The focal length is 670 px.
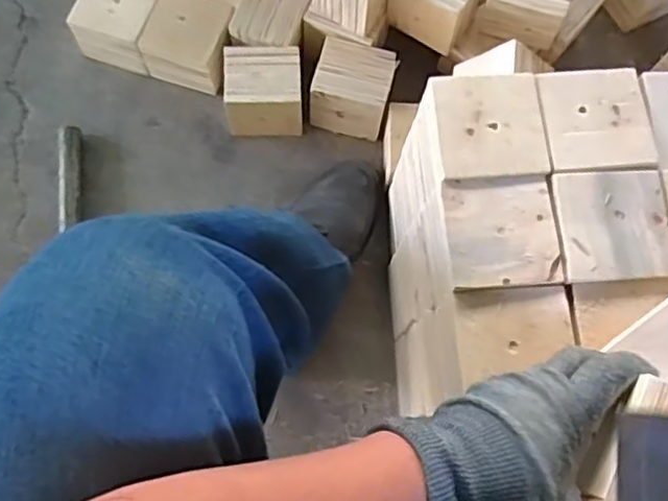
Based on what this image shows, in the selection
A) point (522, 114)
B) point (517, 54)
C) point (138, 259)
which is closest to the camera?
point (138, 259)

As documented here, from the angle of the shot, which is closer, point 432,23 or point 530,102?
point 530,102

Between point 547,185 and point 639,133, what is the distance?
10.0 cm

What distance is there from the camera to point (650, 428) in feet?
1.179

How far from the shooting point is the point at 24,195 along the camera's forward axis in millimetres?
840

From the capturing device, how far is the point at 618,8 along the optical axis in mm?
944

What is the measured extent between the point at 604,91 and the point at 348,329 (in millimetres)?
404

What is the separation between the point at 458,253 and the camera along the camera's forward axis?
1.720ft

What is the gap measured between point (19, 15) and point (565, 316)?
0.847 metres

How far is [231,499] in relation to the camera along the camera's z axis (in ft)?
0.935

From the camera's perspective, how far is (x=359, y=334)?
2.676ft

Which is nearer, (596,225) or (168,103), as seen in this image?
(596,225)

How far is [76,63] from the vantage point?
934mm

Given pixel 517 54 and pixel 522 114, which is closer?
pixel 522 114

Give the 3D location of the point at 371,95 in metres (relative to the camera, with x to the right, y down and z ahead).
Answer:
(0.046, -0.190, 0.816)

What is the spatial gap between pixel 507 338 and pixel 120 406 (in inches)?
12.42

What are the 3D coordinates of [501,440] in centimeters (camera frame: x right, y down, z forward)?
(9.5, 10.8, 37.7)

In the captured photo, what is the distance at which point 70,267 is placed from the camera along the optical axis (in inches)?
12.19

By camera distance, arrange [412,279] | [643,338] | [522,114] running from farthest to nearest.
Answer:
[412,279]
[522,114]
[643,338]

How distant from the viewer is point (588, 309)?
526mm

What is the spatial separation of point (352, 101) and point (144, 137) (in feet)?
0.915

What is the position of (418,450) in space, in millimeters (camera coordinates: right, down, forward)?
(45, 106, 352)

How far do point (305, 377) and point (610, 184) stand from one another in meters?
0.415
